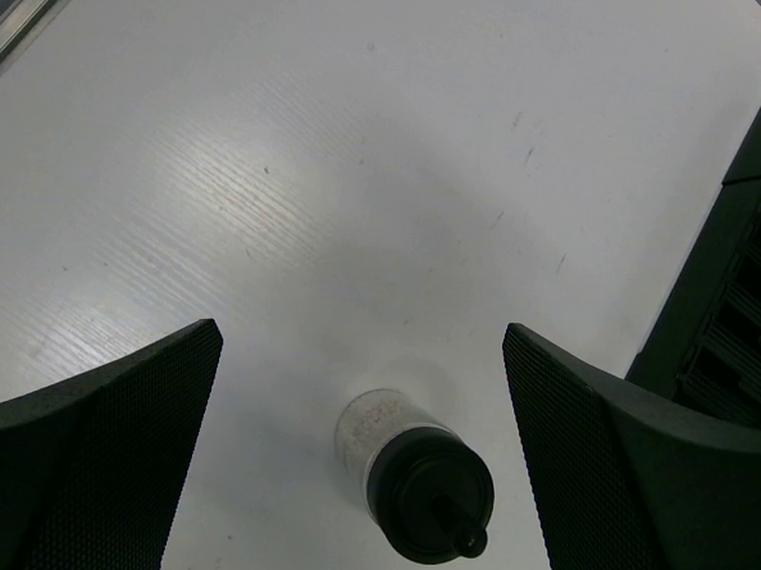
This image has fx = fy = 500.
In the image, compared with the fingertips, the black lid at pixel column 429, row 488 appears lower.
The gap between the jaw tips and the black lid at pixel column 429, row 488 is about 13 centimeters.
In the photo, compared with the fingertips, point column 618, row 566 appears lower.
